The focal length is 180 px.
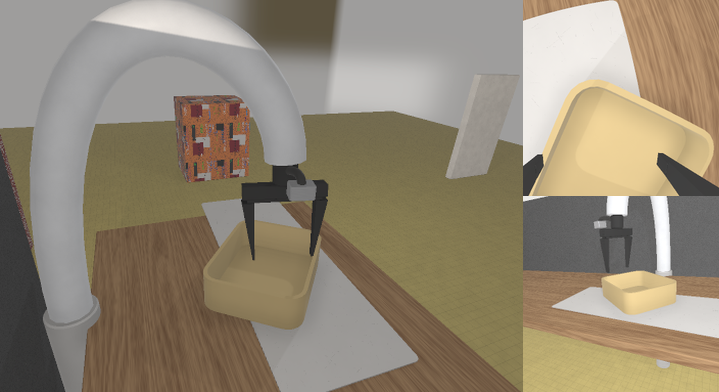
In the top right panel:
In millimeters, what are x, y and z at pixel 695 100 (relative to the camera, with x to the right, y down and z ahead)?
(125, 3, 280)

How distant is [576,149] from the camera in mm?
249

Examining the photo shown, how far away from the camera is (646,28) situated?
0.867ft

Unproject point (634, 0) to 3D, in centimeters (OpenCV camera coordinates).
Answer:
(2.6, -15.9, 26.0)

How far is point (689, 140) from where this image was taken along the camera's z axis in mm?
262

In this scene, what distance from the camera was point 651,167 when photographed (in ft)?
0.878

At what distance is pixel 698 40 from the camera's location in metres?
0.278

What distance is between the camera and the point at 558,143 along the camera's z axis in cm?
24.5

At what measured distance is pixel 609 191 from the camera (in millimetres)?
259

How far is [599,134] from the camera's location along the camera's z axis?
25.4cm

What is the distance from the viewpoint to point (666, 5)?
0.268 metres

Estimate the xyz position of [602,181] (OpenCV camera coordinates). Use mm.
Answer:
(-25, 131, 257)
